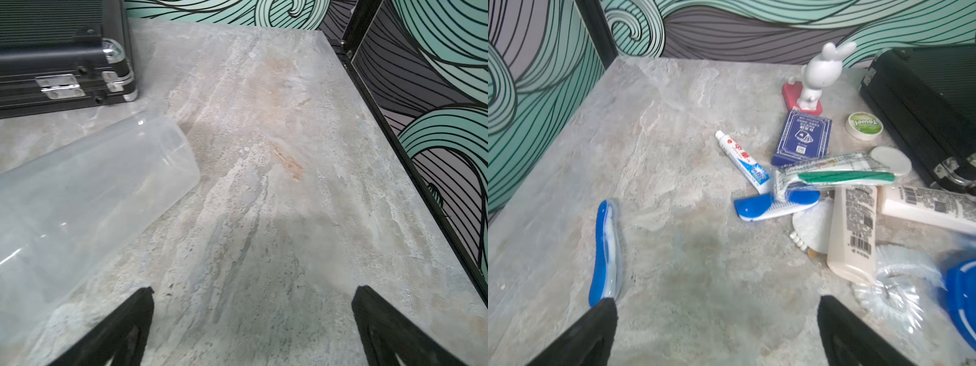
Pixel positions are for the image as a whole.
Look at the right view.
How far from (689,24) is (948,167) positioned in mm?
435

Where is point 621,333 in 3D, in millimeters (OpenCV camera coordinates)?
(-97, 123, 169)

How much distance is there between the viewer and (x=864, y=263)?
0.611ft

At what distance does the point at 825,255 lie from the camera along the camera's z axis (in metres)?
0.213

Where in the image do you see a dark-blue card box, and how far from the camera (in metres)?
(803, 138), 0.277 metres

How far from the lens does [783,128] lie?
0.952ft

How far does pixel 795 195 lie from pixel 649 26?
41.7 centimetres

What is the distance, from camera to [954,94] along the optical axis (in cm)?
25.7

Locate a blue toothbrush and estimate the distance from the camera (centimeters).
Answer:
[606, 251], 19.5 centimeters

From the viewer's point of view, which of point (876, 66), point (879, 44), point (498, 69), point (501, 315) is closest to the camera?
point (501, 315)

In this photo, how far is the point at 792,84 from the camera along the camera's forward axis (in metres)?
0.362

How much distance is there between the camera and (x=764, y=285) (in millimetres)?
194

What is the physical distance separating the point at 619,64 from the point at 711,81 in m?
0.206

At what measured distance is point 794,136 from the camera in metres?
0.279

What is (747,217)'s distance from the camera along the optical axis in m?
0.223

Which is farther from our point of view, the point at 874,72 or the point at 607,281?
the point at 874,72

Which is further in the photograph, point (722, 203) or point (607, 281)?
point (722, 203)

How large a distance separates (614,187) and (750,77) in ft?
0.981

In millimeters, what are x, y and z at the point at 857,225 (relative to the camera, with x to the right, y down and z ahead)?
(119, 38, 206)
